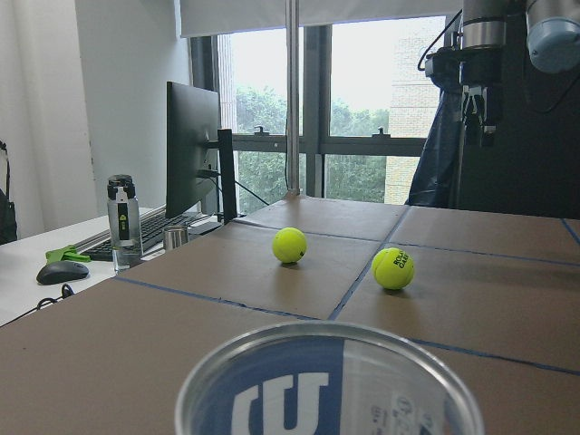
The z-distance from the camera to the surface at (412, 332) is 1.8 feet.
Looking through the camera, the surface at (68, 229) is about 4.6 feet away.
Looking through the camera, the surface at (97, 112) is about 7.4 feet away.
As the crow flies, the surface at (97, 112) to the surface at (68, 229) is 3.6 feet.
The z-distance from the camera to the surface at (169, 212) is 3.3 feet.
